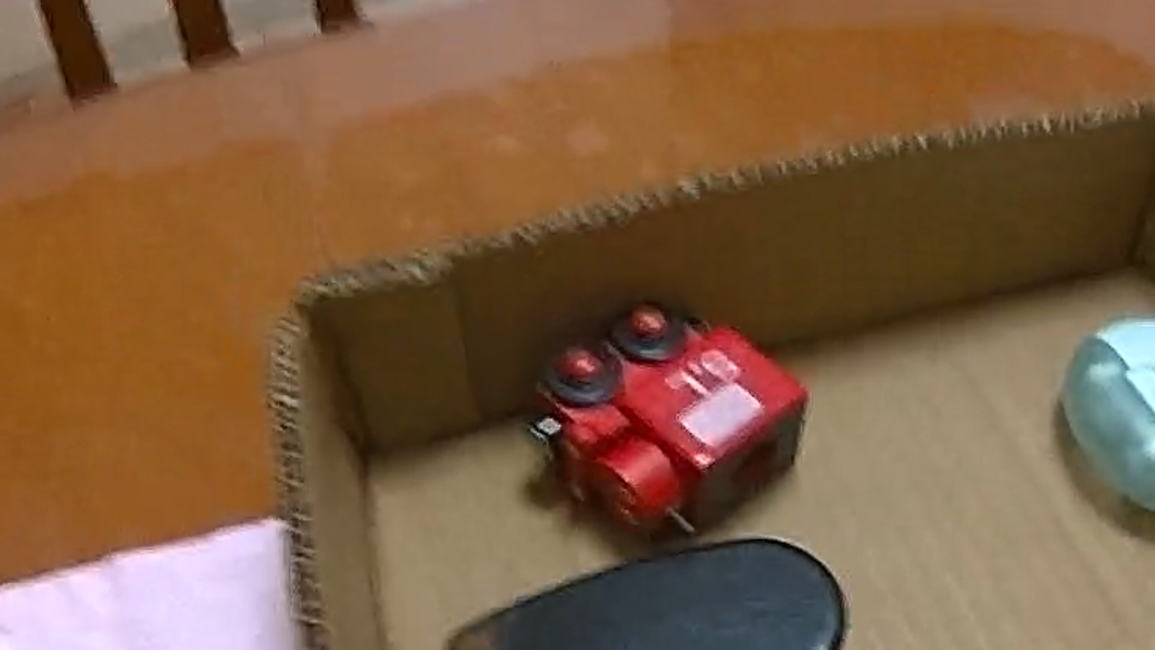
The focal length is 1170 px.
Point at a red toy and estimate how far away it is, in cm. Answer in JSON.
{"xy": [661, 422], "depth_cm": 26.2}
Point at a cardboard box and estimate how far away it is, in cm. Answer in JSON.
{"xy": [931, 282], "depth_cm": 31.1}
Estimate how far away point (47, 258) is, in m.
0.379
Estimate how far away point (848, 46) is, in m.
0.438
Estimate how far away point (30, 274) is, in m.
0.375
